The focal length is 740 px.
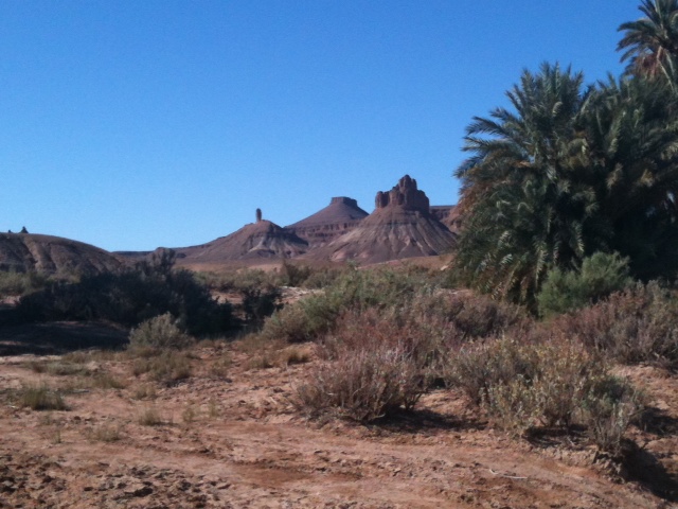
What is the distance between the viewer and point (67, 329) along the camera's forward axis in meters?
19.9

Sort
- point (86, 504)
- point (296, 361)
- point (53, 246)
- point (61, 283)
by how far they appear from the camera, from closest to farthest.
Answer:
point (86, 504) < point (296, 361) < point (61, 283) < point (53, 246)

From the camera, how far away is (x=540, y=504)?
6129mm

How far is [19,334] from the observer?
62.5 ft

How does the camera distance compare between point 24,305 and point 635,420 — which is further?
point 24,305

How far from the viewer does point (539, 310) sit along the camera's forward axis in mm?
16578

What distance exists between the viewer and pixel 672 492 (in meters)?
6.86

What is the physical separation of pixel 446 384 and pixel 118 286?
16.3m

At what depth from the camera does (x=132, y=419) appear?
29.0 ft

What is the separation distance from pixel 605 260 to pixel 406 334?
8184 millimetres

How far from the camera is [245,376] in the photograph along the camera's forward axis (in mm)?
12062

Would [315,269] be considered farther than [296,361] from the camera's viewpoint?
Yes

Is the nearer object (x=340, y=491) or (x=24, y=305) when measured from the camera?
(x=340, y=491)

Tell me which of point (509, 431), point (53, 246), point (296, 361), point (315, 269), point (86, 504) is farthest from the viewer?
point (53, 246)

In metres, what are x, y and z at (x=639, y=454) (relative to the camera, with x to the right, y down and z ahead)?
(2.96, 1.97, 7.34)

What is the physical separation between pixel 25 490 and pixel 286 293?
24.0 metres

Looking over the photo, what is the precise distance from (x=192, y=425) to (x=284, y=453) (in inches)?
67.3

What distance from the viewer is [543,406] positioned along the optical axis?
773 cm

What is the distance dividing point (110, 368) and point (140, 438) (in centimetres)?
626

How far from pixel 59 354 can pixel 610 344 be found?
38.0 ft

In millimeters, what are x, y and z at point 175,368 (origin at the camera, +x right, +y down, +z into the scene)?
(-2755, 1917, 12516)

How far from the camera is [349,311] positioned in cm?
1317

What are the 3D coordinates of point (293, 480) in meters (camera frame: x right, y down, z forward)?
(-0.39, 1.95, 6.40)
